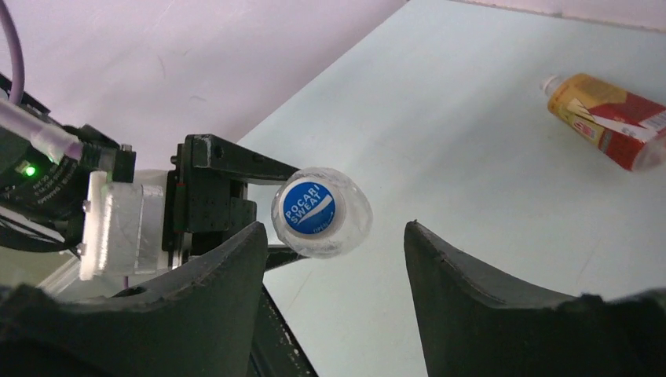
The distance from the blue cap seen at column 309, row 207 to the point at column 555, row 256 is 36.3cm.
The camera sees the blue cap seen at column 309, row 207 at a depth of 15.3cm.
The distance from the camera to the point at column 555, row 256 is 38.9cm.
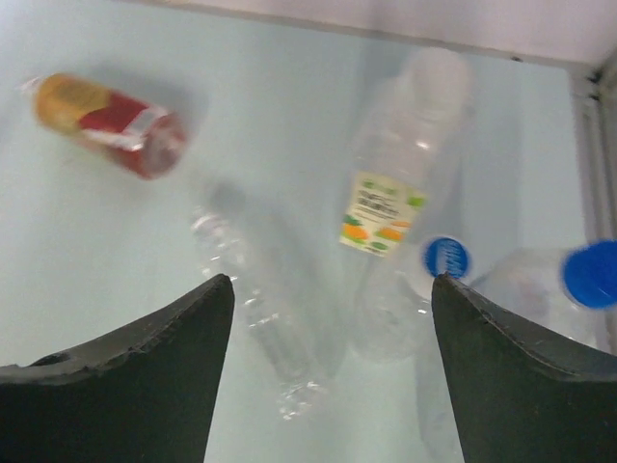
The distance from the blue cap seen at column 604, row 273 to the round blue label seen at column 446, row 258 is 7.0cm.
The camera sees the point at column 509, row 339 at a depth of 8.3cm.
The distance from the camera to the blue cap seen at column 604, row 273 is 17.9cm.
